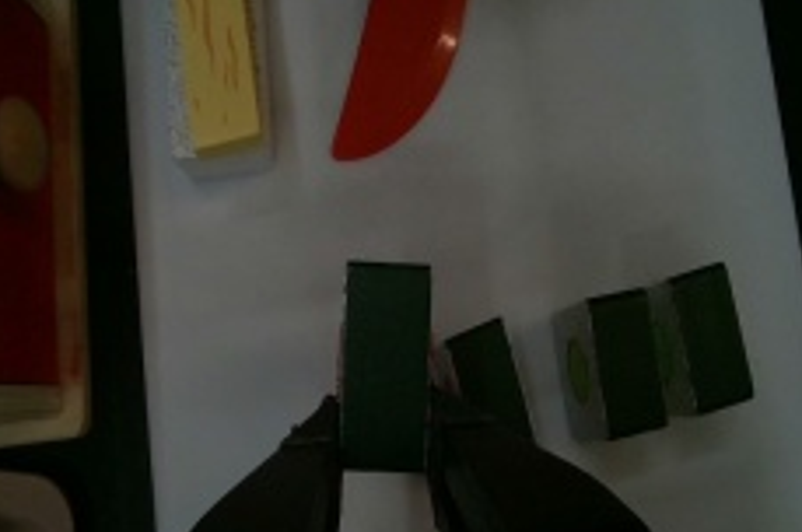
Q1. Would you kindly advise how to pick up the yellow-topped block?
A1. Grip it gently by its long sides.

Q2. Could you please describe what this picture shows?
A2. A dark gripper holds a green block above a white surface, with other green blocks, a yellow-topped block and a shiny red object nearby.

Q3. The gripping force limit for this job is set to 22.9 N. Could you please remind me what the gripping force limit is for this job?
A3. The gripping force limit is 22.9 N.

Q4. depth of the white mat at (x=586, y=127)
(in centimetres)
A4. Around 22.5 cm.

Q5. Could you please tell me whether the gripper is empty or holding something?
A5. The gripper is holding a dark green block between its fingers.

